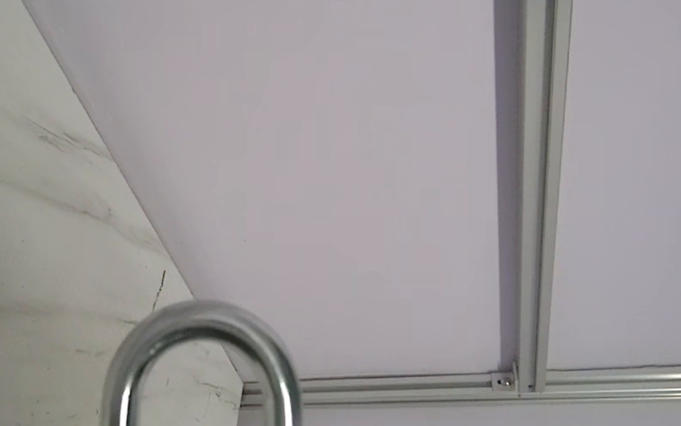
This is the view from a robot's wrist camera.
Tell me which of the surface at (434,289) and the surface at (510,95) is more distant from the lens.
That would be the surface at (434,289).
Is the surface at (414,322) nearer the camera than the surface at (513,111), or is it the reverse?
Pretty sure it's the surface at (513,111).
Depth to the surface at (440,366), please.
83.2 centimeters.
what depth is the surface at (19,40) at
44.1 centimeters or so.
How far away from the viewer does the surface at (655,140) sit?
Around 56.5 centimeters.
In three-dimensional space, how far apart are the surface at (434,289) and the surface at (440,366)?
About 15.8 centimeters, straight-line.
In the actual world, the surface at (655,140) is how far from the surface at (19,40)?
About 53.0 centimeters apart.
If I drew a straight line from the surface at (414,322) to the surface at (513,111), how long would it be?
It comes to 30.1 centimeters.
